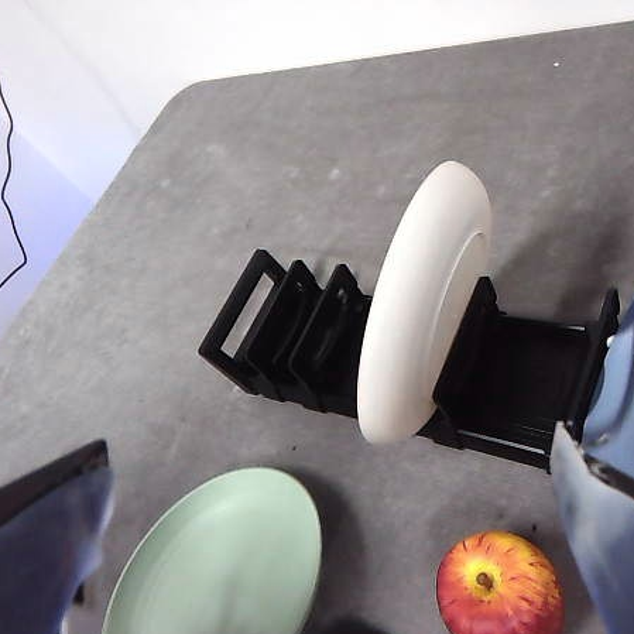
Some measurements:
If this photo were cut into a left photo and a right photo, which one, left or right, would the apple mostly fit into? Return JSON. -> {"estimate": "right"}
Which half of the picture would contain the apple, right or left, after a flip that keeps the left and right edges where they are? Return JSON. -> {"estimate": "right"}
